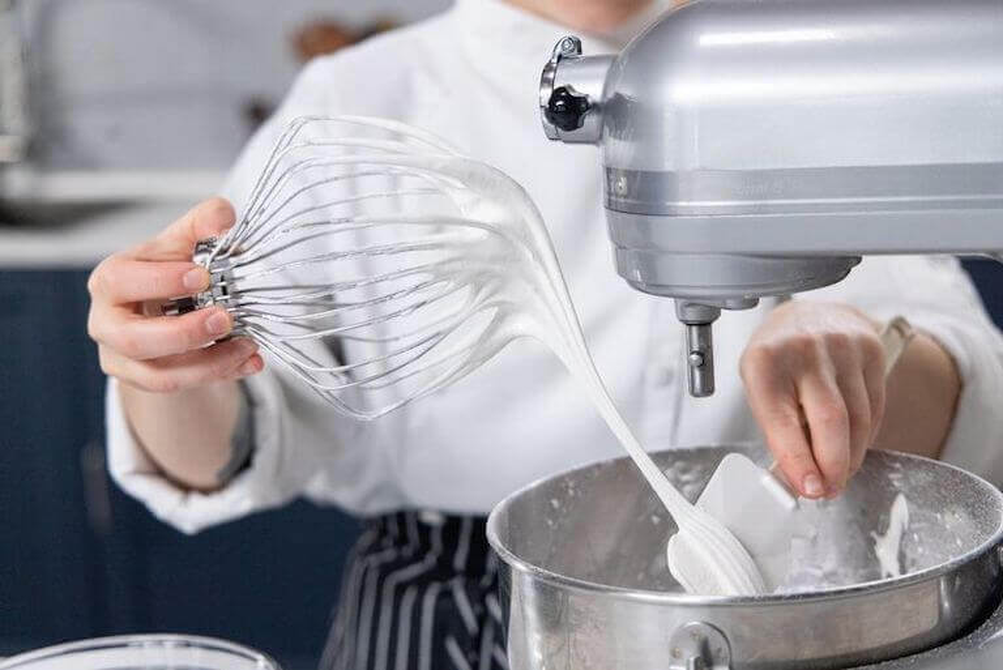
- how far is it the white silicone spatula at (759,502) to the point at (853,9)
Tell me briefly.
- About 40 centimeters, straight-line.
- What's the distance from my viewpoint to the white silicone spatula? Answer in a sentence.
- I'd say 157 centimeters.
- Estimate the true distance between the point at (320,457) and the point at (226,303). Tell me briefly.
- Approximately 68 centimeters.
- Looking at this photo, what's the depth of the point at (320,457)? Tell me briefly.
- Maybe 215 centimeters.
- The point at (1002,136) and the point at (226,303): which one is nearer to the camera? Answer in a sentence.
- It looks like the point at (1002,136) is nearer.
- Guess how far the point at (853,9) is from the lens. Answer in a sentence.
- I'd say 128 centimeters.
